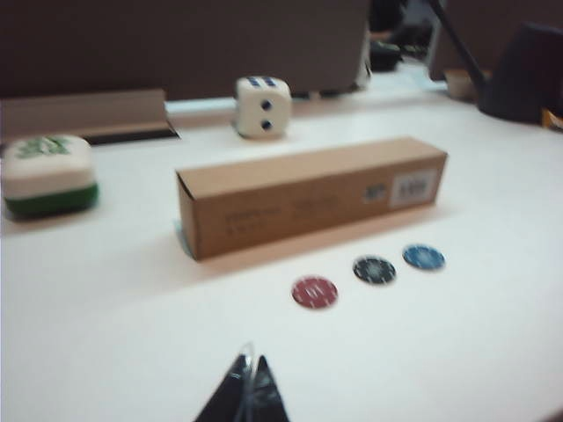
1. What is the Euclidean distance between the black chip at x=376, y=270 and the box at x=308, y=194? Roughly is fine.
10 cm
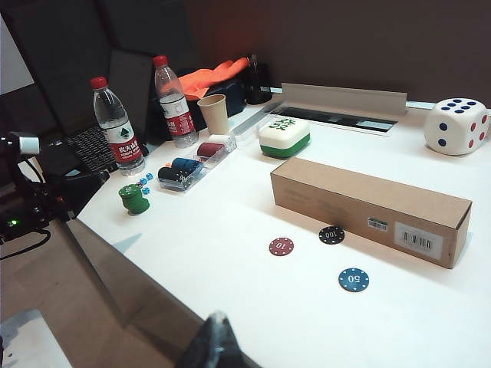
2. What is the Euclidean distance between the rectangular box at x=370, y=208 and the chip at x=331, y=234? Roughly is fine.
8 cm
